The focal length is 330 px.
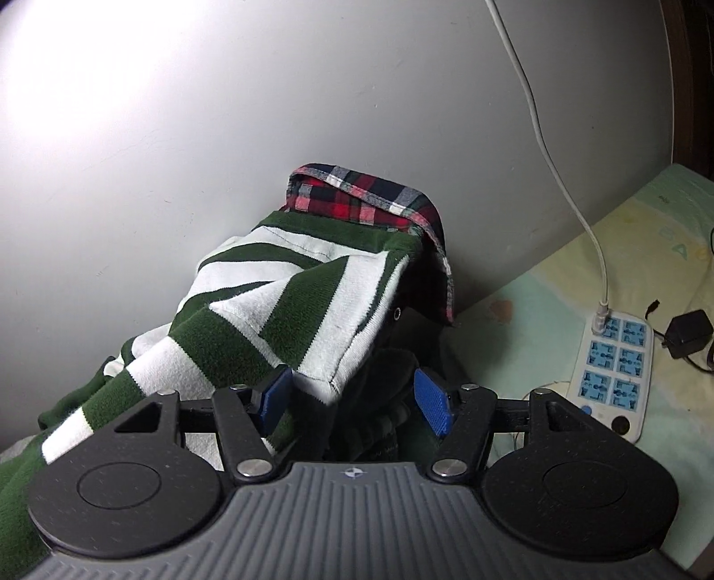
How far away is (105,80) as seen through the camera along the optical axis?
187 millimetres

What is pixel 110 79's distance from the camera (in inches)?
7.44

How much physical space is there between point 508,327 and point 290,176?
315mm

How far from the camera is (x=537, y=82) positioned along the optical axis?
31.9 centimetres

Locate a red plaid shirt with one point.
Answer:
(367, 196)

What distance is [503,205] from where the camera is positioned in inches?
15.76

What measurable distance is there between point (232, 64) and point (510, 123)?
0.32 meters

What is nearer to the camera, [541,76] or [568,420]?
[568,420]

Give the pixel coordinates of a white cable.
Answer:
[547, 157]

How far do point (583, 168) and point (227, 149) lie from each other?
0.51 m

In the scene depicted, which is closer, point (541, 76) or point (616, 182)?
point (541, 76)

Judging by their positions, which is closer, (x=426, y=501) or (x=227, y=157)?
(x=426, y=501)

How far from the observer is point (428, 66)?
0.916 ft

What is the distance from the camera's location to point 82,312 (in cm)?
28.6

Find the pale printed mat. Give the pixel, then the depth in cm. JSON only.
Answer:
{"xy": [536, 312], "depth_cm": 39.1}

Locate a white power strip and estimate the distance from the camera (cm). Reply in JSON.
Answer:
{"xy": [615, 357], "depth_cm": 27.0}

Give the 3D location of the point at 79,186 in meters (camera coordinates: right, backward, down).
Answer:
(-0.265, -0.226, -0.099)

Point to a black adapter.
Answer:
(687,334)

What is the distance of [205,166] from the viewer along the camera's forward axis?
268mm

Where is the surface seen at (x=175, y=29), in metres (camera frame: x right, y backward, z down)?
(-0.156, -0.189, -0.225)

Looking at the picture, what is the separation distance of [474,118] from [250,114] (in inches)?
9.51

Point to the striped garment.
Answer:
(276, 312)

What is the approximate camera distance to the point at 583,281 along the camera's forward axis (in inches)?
15.45
